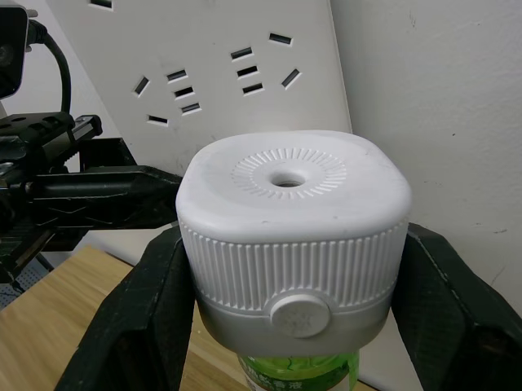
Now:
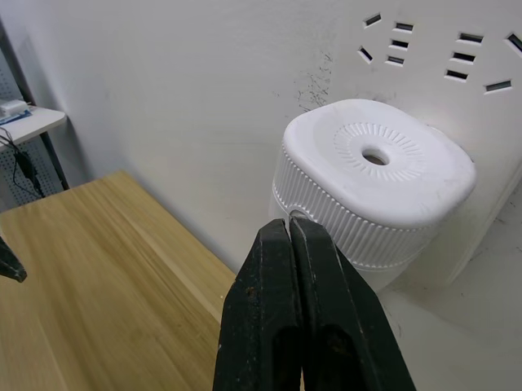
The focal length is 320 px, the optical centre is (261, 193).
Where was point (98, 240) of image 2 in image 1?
[77, 320]
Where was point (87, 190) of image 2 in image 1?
[57, 275]
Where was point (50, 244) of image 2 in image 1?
[30, 342]
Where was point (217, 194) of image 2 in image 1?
hidden
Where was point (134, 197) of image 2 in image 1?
[104, 266]
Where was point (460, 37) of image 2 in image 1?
[232, 57]
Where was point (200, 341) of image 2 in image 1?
[193, 382]
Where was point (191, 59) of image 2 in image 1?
hidden
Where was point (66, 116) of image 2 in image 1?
hidden
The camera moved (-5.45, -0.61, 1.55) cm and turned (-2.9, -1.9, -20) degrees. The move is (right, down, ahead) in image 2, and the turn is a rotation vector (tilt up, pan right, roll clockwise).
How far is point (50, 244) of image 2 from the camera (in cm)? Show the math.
Same point in image 1: (30, 342)
Lens distortion: small
With the camera's turn undone = (30, 342) rotated by (2.9, 1.9, 20) degrees = (16, 238)
Disparity in x = 16 - 50 = -34 px
Pixels from centre = 16 - 261 = -245 px
Depth = (focal length × move right - pixels from centre × move ahead) / disparity = (320 × (-5.45) - (-245) × 1.55) / (-34) = (-1744 - (-379.75)) / (-34) = -1364.25 / (-34) = 40.1 cm
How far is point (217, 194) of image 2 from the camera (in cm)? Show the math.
Same point in image 1: hidden, so can't triangulate
Estimated depth ≈ 35.3 cm
